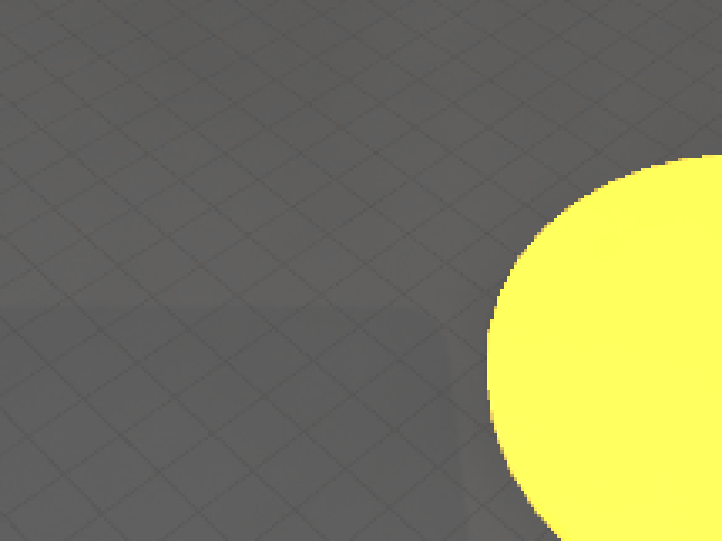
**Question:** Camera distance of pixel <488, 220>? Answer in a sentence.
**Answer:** That's 25.8cm.

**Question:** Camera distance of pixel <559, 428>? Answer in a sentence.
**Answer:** That's 21.8cm.

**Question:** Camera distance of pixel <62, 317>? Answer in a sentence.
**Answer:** That's 25.2cm.

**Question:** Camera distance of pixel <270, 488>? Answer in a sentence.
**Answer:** That's 22.2cm.

